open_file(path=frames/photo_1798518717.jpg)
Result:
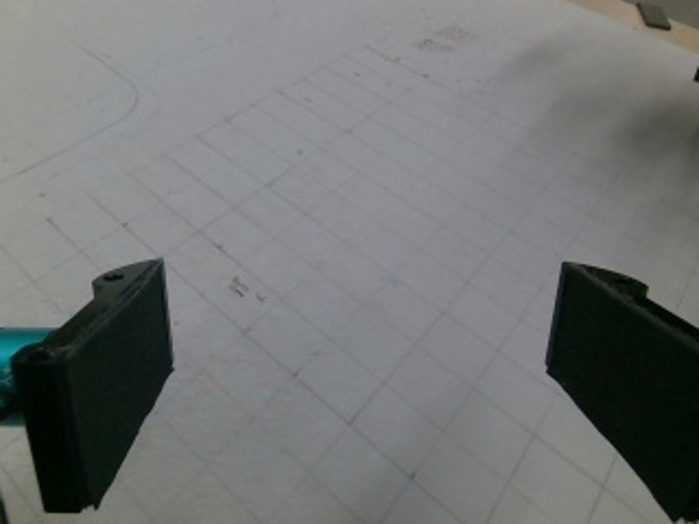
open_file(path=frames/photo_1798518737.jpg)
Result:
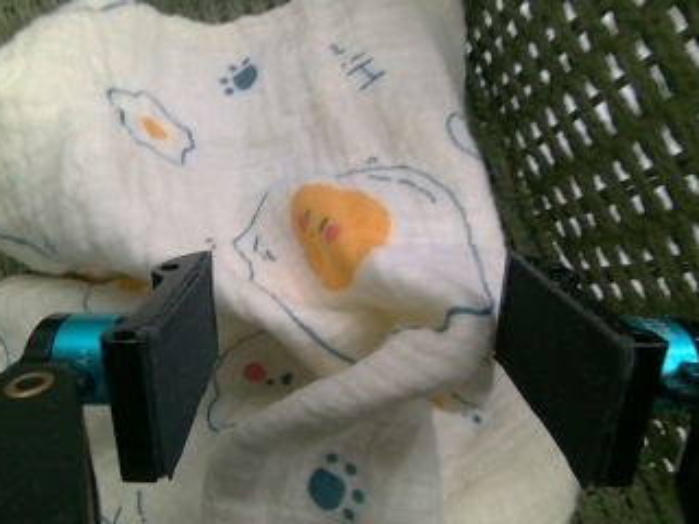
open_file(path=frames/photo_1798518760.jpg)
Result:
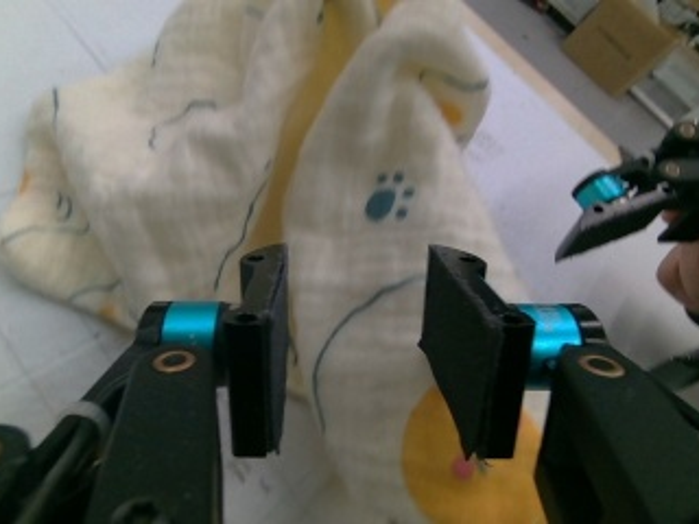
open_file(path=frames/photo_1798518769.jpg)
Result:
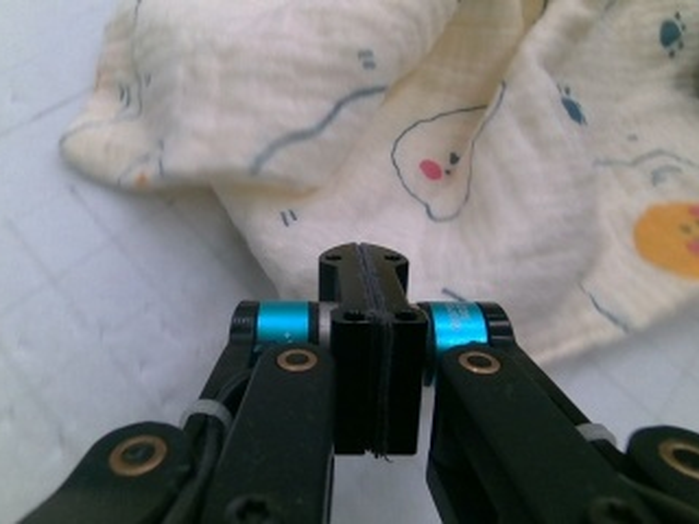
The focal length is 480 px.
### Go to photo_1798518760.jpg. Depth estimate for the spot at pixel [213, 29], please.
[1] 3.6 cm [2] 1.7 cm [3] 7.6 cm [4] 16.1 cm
[4] 16.1 cm

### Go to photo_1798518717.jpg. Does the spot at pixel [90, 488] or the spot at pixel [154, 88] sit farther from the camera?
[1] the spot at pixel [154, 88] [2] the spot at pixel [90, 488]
[1] the spot at pixel [154, 88]

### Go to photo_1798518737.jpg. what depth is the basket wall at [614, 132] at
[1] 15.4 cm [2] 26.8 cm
[1] 15.4 cm

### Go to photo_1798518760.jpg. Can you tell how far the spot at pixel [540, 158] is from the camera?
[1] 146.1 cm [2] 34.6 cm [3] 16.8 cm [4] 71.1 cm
[2] 34.6 cm

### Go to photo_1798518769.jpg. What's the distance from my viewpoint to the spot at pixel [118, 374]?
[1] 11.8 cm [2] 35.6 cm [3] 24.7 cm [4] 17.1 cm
[1] 11.8 cm

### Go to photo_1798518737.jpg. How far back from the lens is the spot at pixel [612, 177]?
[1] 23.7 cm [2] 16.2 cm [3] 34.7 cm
[2] 16.2 cm

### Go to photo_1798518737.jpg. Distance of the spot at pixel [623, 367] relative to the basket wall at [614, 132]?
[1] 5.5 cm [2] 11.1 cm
[2] 11.1 cm

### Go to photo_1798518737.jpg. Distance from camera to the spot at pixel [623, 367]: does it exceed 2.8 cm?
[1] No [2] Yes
[2] Yes

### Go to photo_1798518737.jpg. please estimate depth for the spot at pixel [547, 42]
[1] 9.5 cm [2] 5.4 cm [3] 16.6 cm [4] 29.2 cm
[3] 16.6 cm

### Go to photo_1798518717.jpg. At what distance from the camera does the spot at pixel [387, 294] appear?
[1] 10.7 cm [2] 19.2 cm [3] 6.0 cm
[2] 19.2 cm

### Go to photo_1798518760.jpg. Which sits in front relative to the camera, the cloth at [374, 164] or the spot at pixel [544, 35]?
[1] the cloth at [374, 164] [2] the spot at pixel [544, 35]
[1] the cloth at [374, 164]

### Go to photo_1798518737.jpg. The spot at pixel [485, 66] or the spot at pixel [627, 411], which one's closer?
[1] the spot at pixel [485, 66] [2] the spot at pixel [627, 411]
[2] the spot at pixel [627, 411]

